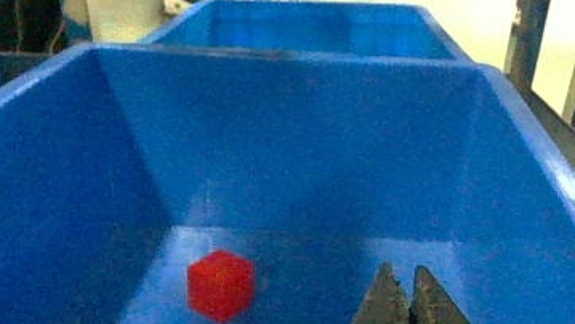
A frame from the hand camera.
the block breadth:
5 centimeters
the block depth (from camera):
47 centimeters
